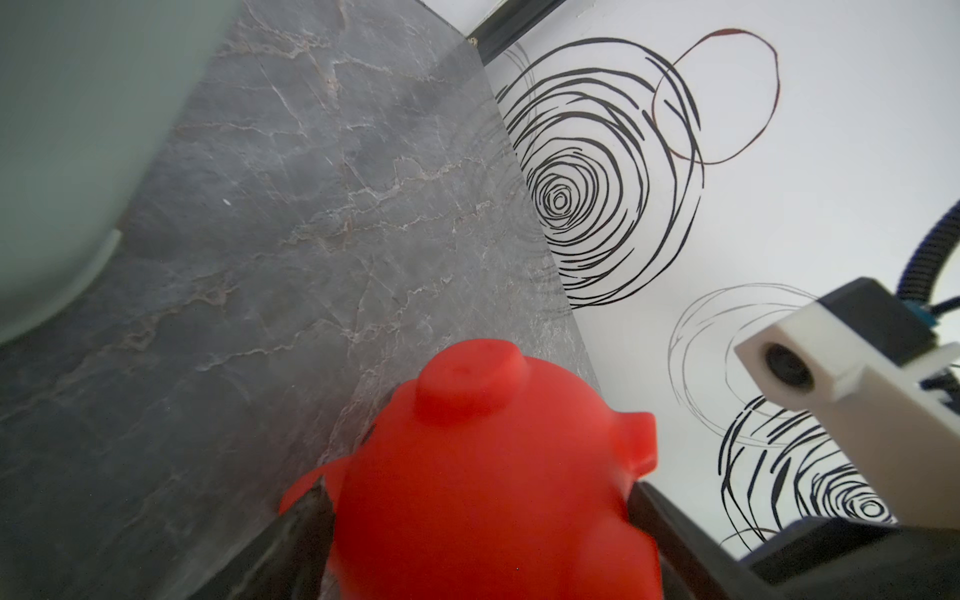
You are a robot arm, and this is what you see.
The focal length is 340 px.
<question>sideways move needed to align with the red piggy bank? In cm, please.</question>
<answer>I'd say 0.1 cm to the right.</answer>
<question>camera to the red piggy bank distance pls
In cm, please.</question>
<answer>The red piggy bank sits about 7.6 cm away.</answer>
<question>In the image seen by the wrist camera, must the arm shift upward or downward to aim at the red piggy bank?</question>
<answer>Up in the wrist-cam view.</answer>
